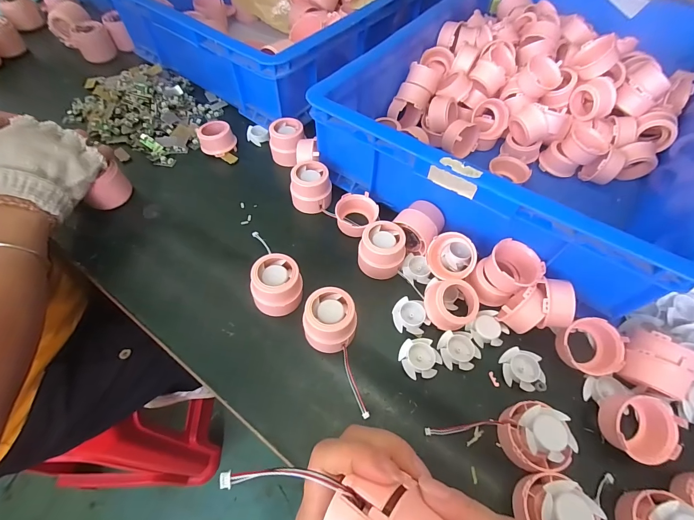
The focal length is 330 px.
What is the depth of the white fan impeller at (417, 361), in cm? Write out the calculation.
Edges: (398, 359), (441, 359)
True size: about 4.4 cm
Apparent size = 441 - 398 = 43 px
Depth = focal length * true size / apparent size = 330 * 4.4 / 43 = 33.8 cm
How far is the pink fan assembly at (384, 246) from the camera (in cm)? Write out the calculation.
Edges: (381, 220), (381, 280)
True size: about 6.9 cm
Apparent size = 280 - 220 = 60 px
Depth = focal length * true size / apparent size = 330 * 6.9 / 60 = 38.0 cm
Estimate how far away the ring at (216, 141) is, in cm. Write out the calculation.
Edges: (207, 122), (222, 156)
True size: about 5.6 cm
Apparent size = sqrt((222 - 207)^2 + (156 - 122)^2) = 37 px
Depth = focal length * true size / apparent size = 330 * 5.6 / 37 = 49.9 cm
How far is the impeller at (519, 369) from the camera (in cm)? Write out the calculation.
Edges: (502, 374), (545, 374)
True size: about 4.2 cm
Apparent size = 545 - 502 = 43 px
Depth = focal length * true size / apparent size = 330 * 4.2 / 43 = 32.2 cm
